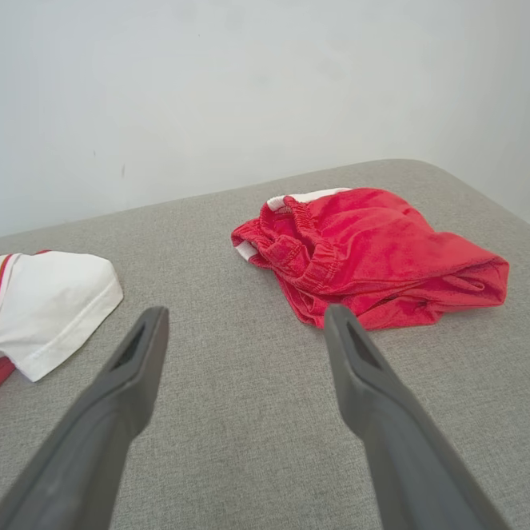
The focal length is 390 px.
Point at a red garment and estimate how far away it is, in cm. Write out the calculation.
Pixel: (350, 247)
Edge pixels: (250, 262), (492, 254)
Size in the image = √((492 - 250)² + (262 - 254)²) = 242 px
Physical size ≈ 17.9 cm
Depth = focal length · physical size / size in the image = 390 · 17.9 / 242 = 28.8 cm
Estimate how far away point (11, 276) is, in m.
0.293
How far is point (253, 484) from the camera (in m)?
0.213
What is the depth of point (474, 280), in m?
0.271
